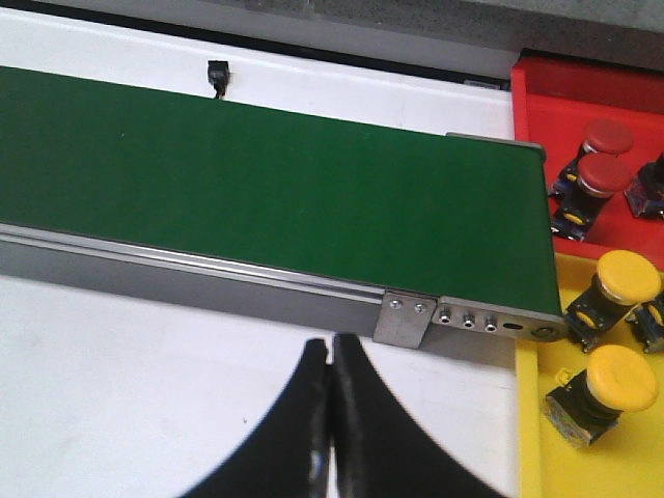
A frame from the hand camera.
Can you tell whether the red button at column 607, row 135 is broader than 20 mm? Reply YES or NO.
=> YES
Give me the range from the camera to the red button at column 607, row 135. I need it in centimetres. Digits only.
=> 40
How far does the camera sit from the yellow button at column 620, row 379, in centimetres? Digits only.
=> 28
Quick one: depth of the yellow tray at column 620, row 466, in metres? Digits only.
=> 0.33
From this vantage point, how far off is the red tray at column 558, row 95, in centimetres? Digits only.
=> 54
